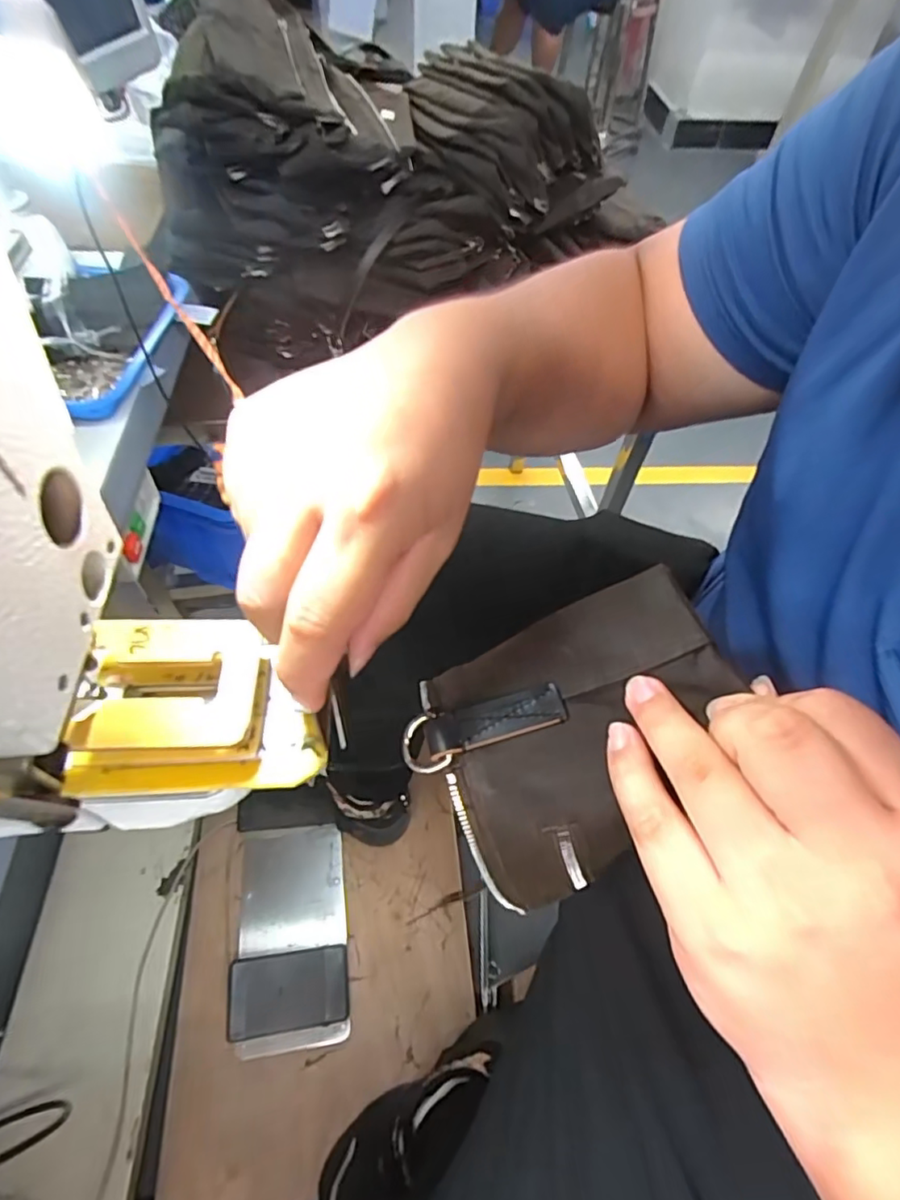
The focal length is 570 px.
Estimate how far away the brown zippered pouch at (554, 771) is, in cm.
23.2
